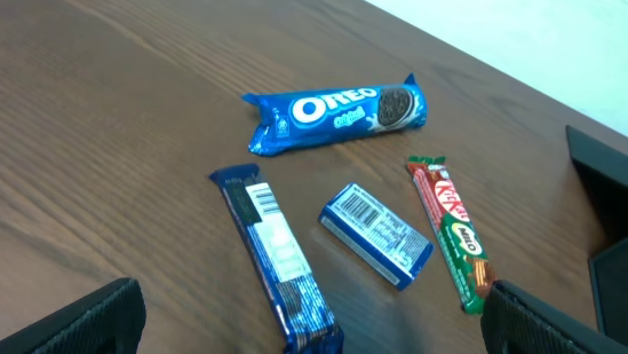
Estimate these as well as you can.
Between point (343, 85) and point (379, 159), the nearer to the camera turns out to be point (379, 159).
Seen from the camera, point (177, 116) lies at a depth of 30 cm.
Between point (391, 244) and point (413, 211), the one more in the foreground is point (391, 244).
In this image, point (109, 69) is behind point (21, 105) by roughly 5 cm.
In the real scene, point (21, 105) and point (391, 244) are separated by 28 cm, point to point.
